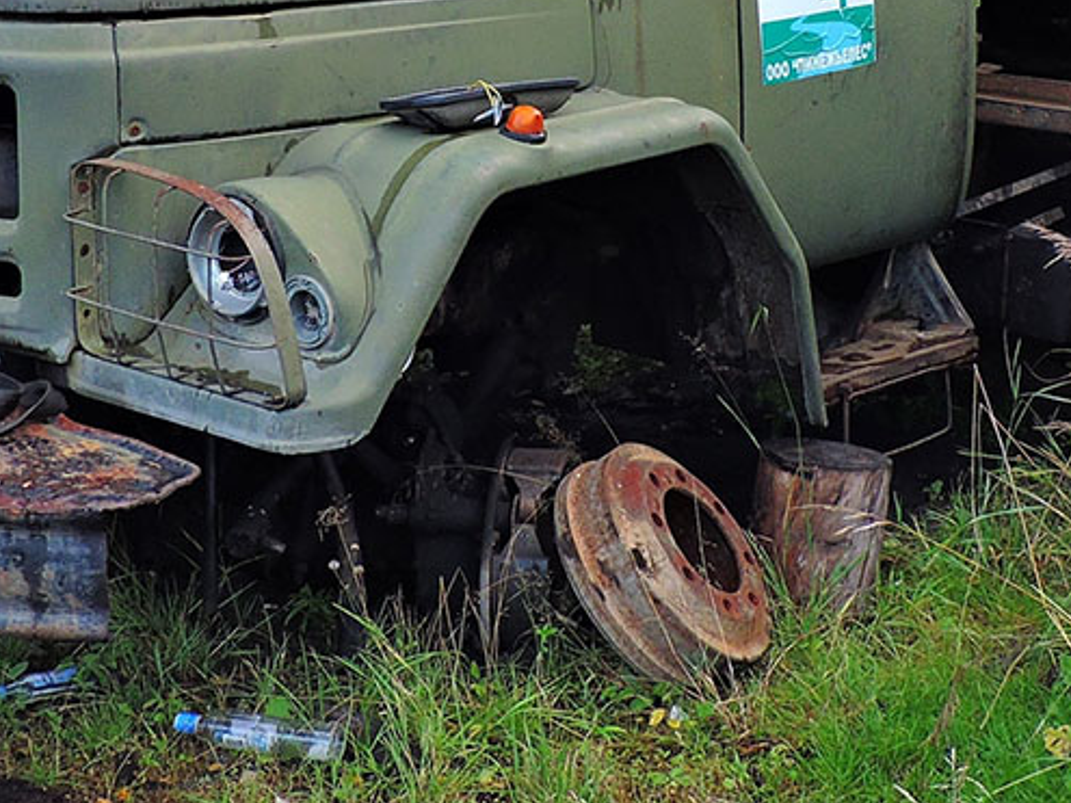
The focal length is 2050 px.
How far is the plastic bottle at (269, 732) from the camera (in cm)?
393.2
